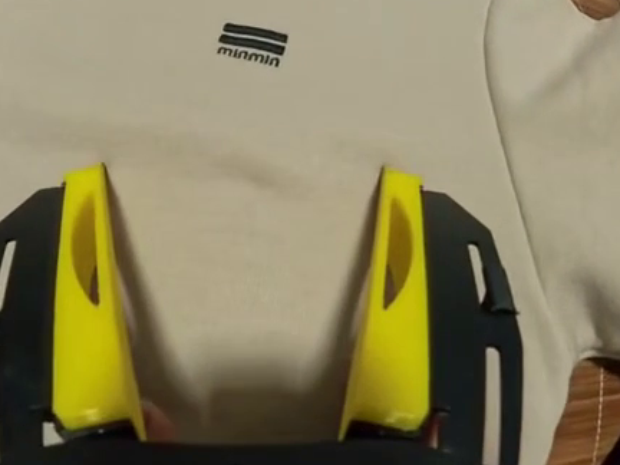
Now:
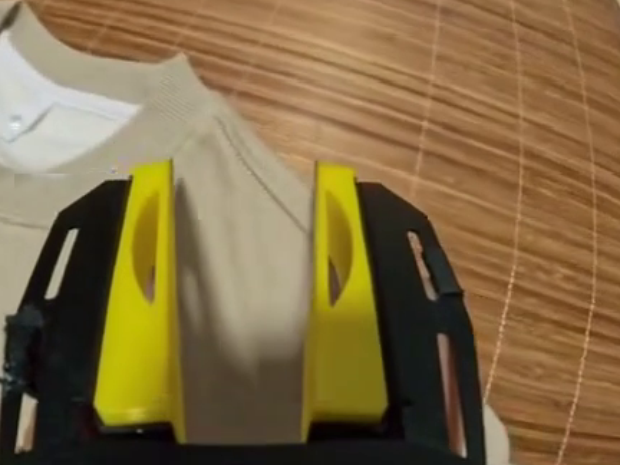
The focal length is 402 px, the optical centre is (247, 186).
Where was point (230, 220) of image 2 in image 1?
out of view
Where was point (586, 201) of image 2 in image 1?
out of view
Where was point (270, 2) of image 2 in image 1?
out of view
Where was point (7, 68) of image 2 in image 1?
out of view
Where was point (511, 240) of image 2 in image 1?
out of view
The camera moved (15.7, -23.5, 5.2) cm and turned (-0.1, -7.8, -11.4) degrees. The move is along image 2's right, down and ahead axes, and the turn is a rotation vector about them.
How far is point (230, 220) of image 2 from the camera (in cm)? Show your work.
Match in image 1: out of view, so can't triangulate
Depth ≈ 21.3 cm
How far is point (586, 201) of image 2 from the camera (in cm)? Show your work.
Match in image 1: out of view, so can't triangulate
Depth ≈ 21.6 cm
